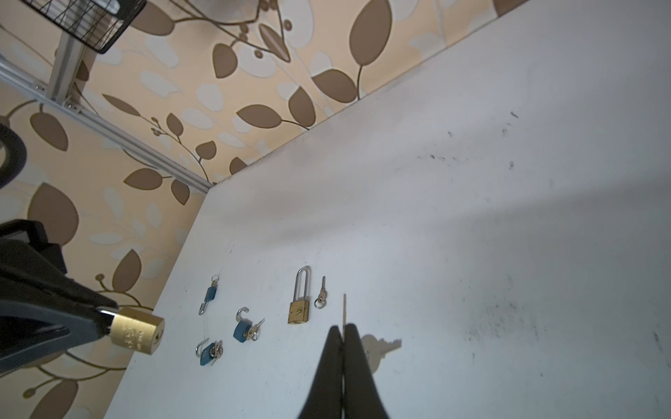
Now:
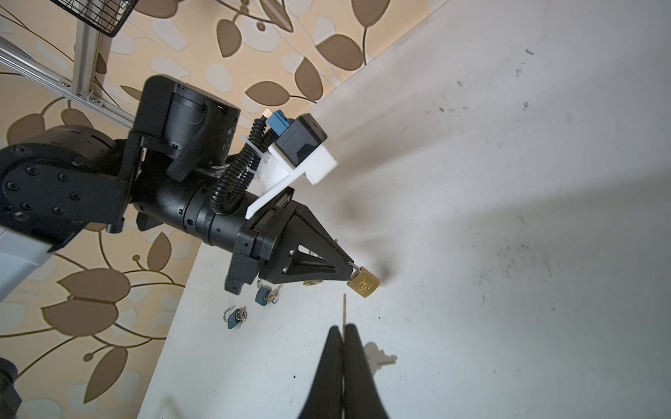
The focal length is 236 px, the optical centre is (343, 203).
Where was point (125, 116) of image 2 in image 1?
[103, 124]
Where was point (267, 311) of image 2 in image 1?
[246, 349]
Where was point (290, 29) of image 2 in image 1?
[288, 60]
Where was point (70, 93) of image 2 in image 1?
[44, 96]
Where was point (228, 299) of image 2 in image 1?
[202, 330]
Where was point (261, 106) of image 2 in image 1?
[251, 127]
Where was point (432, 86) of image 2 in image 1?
[424, 132]
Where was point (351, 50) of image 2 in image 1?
[346, 84]
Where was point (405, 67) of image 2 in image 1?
[398, 108]
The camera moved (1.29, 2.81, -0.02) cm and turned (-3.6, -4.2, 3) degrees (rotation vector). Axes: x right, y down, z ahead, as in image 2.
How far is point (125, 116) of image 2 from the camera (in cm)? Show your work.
Match in image 1: (103, 124)
Lens distortion: small
Corrected for the turn = (103, 124) rotated by (3.6, 4.2, -3) degrees = (128, 125)
Shift in y = 125 - 116 = 9 px, too small to triangulate
Depth ~ 72.6 cm
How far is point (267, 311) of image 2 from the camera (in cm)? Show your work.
Match in image 1: (246, 349)
Lens distortion: small, but non-square pixels can throw off triangulation
Depth ~ 38.3 cm
